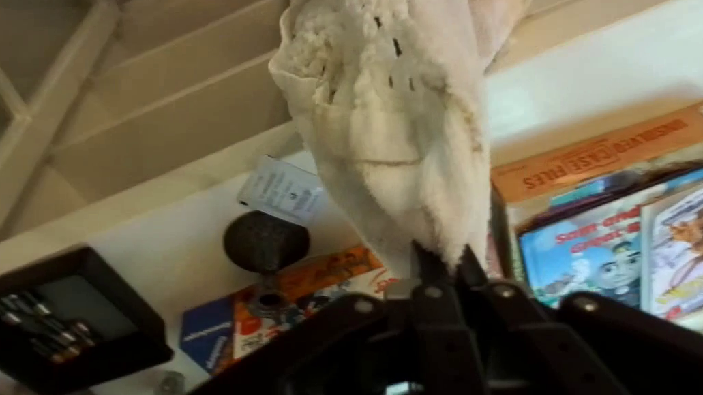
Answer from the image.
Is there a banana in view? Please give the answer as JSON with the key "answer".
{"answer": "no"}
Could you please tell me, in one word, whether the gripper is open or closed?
Closed
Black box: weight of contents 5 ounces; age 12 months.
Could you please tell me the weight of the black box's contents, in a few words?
5 ounces
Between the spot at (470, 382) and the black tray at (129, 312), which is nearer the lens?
the spot at (470, 382)
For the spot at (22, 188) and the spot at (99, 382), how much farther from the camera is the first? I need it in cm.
about 16.9 cm
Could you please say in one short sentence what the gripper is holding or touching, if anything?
The gripper is holding a whitish cloth.
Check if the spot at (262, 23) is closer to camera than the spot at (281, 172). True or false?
false
